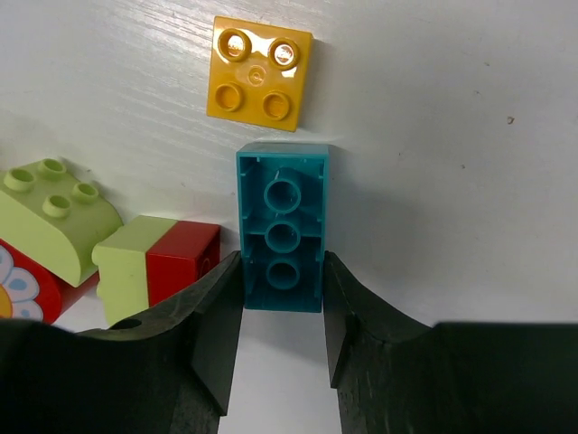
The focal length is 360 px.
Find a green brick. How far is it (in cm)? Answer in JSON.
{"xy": [55, 216], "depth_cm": 13.0}
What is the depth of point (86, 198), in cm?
14.4
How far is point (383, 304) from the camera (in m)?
0.091
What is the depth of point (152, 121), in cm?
14.2
